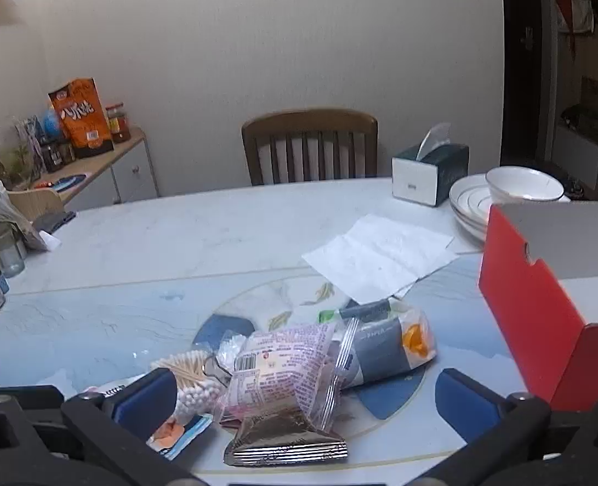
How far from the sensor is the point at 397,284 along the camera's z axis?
0.478m

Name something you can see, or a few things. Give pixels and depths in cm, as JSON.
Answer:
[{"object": "silvery foil packet", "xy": [286, 437], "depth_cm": 28.2}]

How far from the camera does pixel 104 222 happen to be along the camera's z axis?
2.489 ft

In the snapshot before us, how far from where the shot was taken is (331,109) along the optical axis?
1284 mm

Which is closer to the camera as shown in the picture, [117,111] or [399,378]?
[399,378]

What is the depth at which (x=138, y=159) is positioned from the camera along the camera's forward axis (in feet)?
4.296

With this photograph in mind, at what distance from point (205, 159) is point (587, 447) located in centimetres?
146.6

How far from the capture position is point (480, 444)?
0.213 feet

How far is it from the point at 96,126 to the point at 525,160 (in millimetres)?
3055

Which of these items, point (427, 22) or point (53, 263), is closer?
point (53, 263)

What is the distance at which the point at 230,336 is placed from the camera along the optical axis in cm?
43.0

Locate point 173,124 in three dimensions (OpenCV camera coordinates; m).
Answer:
(-0.443, -0.425, 1.360)

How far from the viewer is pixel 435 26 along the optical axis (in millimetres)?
1186

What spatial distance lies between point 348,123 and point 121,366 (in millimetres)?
1075

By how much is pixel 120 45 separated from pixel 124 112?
24.6 cm

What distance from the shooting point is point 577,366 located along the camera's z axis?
245 mm

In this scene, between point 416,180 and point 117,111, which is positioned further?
point 117,111

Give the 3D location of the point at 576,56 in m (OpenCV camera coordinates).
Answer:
(1.983, -1.408, 2.228)
